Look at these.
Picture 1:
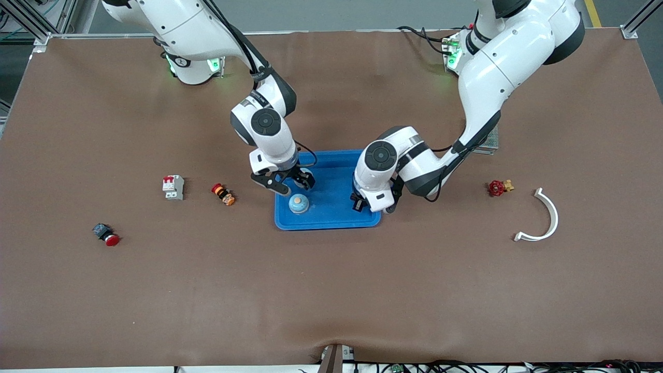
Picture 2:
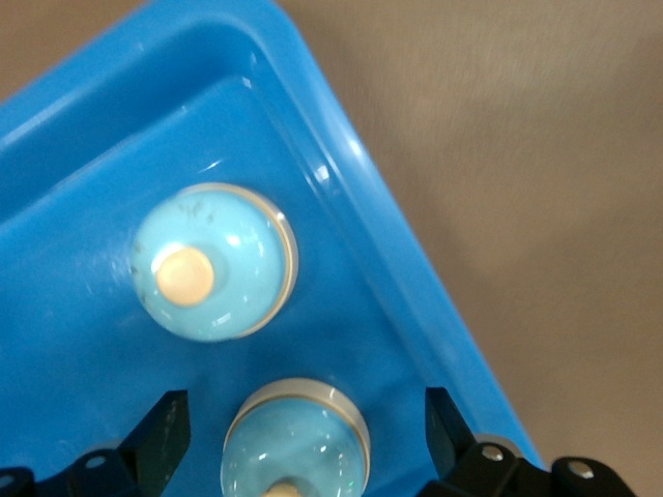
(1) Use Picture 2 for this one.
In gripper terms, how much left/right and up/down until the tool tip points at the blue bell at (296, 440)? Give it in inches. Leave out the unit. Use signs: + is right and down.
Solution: -0.1, 0.4
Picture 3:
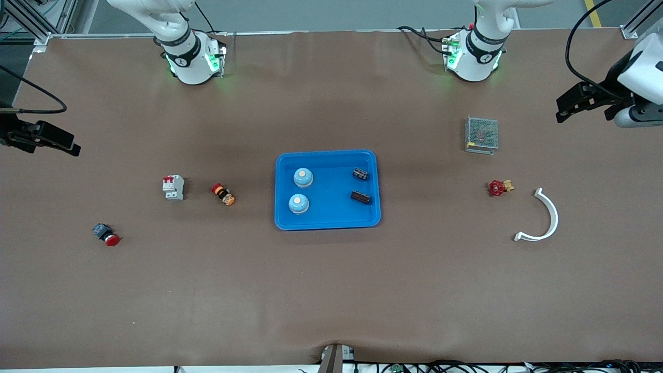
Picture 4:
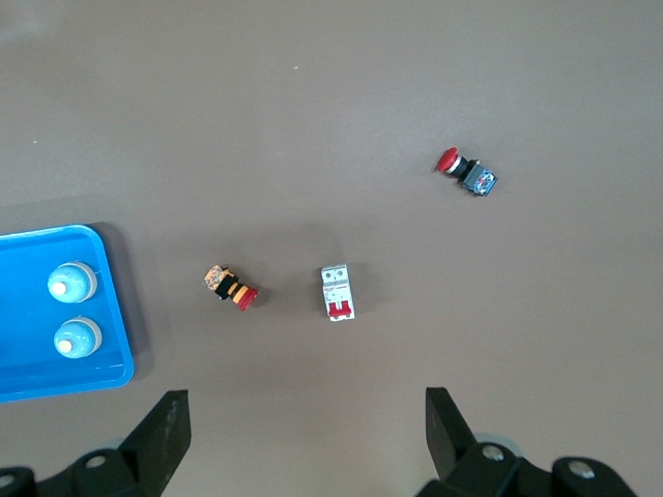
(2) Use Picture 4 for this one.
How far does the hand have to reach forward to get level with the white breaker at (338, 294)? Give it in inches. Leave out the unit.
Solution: 15.1
